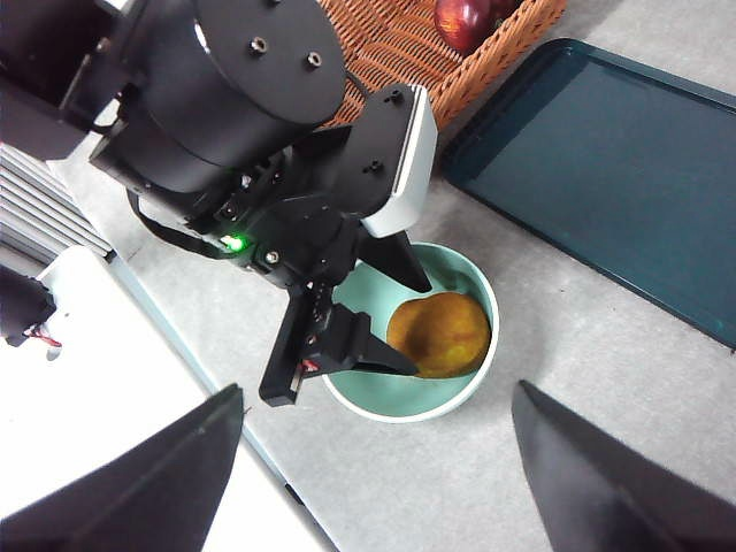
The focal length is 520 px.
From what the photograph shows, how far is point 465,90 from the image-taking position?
41.2cm

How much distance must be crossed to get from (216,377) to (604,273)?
11.90 inches

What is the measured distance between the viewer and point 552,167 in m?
0.40

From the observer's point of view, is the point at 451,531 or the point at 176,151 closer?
the point at 176,151

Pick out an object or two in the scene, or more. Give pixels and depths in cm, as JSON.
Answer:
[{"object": "flat dark teal rectangular tray", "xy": [611, 161], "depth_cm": 38.2}]

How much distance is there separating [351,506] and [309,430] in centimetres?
6.0

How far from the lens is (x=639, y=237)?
35.0 cm

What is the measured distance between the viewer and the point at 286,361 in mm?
250

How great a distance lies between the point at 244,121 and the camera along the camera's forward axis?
17.0cm

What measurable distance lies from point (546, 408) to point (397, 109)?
148mm

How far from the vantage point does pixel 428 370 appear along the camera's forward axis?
0.32 m

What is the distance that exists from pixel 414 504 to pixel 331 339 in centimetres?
14.2

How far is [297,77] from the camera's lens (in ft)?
0.58

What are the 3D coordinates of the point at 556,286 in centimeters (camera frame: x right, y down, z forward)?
(12.3, 0.9, 35.8)

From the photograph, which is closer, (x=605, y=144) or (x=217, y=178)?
(x=217, y=178)

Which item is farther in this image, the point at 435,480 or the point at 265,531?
the point at 265,531

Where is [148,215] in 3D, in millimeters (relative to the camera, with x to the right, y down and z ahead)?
(-109, -28, 249)

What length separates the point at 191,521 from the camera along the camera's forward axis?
0.10 m
